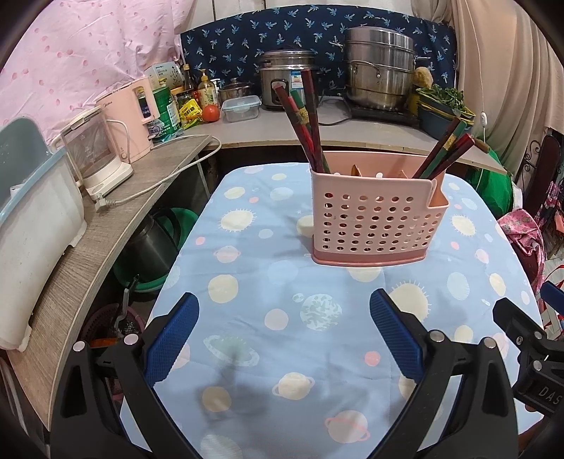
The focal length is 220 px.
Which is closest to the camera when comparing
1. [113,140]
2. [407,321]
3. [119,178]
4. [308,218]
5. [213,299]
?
[407,321]

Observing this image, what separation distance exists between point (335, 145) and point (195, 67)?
38.18 inches

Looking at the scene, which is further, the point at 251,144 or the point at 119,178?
the point at 251,144

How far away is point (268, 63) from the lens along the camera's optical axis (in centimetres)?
65.7

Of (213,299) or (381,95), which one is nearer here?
(213,299)

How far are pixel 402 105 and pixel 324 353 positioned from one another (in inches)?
33.06

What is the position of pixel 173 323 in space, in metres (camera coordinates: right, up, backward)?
(-0.046, -0.040, -0.077)

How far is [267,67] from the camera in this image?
0.67 m

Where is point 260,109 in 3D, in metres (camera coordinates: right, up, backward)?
(-0.098, 0.523, -0.845)

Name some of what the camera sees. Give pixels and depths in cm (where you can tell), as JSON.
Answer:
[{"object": "white bin", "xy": [32, 247]}, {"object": "rice cooker", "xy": [282, 73], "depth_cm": 66.1}, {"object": "pink perforated utensil caddy", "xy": [375, 215], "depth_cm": 23.4}, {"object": "blue planet-print tablecloth", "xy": [317, 318], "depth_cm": 25.0}, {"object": "kettle", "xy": [94, 151]}, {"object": "wooden counter", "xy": [105, 225], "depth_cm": 31.8}]

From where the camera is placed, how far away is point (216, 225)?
0.39m

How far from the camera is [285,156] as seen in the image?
0.65m

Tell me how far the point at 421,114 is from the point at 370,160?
61.1cm

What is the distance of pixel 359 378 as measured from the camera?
18.8cm

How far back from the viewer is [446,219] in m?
0.34

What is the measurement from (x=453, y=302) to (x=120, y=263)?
0.79 m

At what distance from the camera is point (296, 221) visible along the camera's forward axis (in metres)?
0.38

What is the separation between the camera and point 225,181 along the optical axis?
1.667ft
